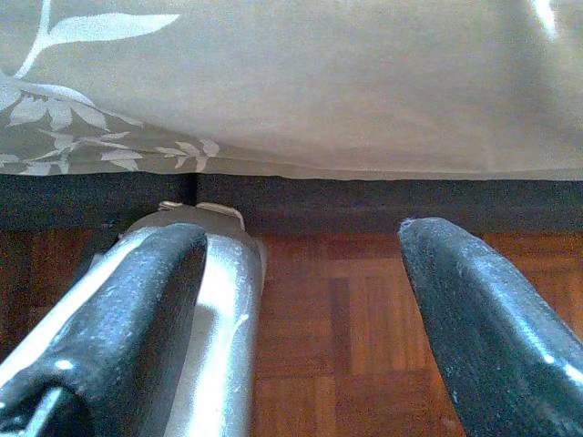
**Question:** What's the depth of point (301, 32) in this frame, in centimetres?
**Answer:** Roughly 14.1 centimetres.

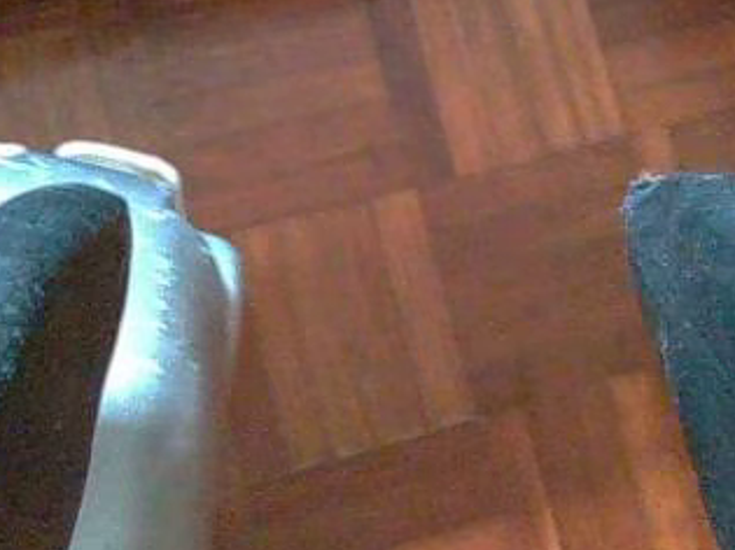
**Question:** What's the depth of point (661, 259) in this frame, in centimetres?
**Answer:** Roughly 9.2 centimetres.

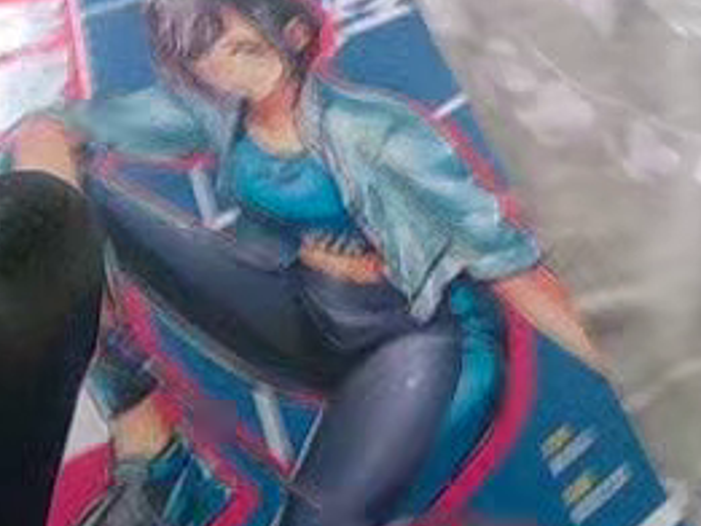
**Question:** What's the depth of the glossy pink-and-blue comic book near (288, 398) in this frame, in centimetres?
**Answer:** Roughly 21.8 centimetres.

